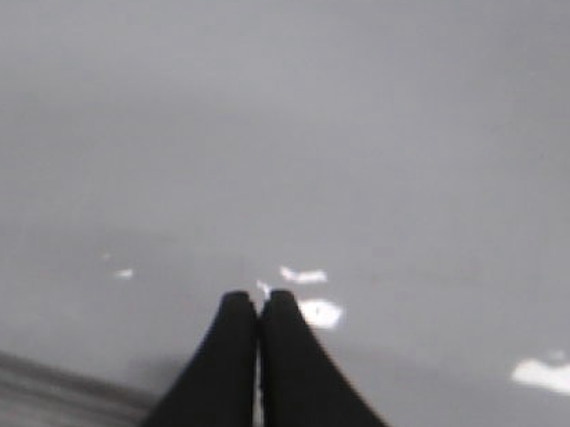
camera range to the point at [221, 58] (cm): 16
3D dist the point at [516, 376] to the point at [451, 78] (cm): 7
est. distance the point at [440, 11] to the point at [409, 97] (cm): 2
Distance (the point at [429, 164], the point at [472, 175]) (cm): 1
